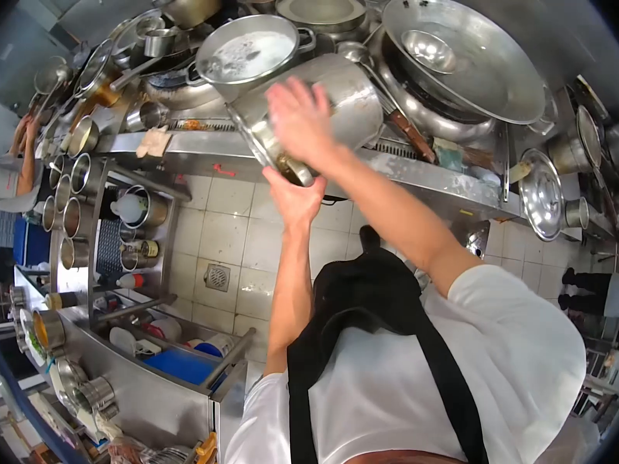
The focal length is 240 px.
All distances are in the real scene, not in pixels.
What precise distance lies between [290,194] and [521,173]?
2.526ft

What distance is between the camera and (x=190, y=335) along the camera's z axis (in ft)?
3.934

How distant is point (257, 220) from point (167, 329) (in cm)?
89.5

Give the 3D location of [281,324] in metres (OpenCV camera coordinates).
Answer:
(-0.048, 0.159, 0.388)

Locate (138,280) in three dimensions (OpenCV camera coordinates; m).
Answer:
(-1.032, 0.299, 1.159)

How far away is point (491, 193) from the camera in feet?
1.980

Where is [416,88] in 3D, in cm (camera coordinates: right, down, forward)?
(32.6, -43.1, 57.3)

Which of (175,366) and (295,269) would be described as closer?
(295,269)

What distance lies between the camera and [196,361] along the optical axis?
2.770 feet

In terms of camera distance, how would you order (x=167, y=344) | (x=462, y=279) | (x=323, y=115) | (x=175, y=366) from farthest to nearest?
(x=167, y=344), (x=175, y=366), (x=323, y=115), (x=462, y=279)

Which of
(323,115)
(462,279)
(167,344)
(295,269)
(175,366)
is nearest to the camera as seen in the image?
(462,279)

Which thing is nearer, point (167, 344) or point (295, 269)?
point (295, 269)

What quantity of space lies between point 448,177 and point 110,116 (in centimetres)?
137.0

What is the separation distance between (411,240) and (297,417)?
10.53 inches

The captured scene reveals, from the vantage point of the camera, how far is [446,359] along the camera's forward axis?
0.162m

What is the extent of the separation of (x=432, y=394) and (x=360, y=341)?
14.5 centimetres

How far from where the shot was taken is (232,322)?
1.420 metres

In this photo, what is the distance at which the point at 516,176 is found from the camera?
56.1 centimetres

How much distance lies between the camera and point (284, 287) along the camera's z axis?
414 mm

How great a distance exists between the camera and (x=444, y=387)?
0.458ft

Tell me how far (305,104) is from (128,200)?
1107mm

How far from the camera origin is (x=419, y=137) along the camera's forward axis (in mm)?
625
